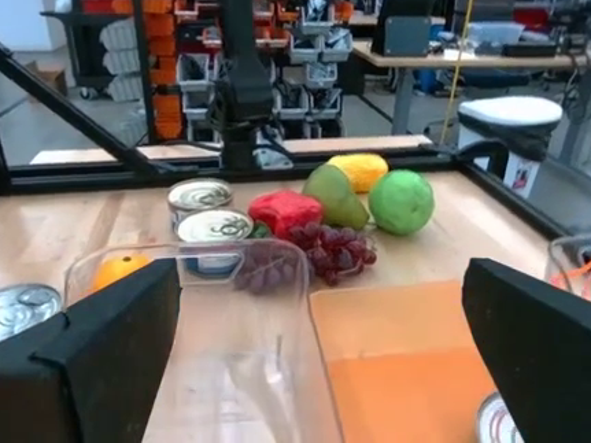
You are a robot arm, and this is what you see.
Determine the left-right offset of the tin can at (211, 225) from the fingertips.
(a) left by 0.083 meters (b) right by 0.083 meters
a
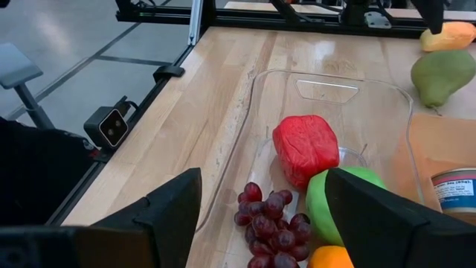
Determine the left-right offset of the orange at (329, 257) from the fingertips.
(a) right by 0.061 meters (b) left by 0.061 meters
a
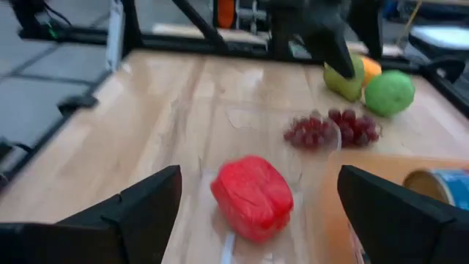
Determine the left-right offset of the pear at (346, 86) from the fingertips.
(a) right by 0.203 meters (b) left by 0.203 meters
a
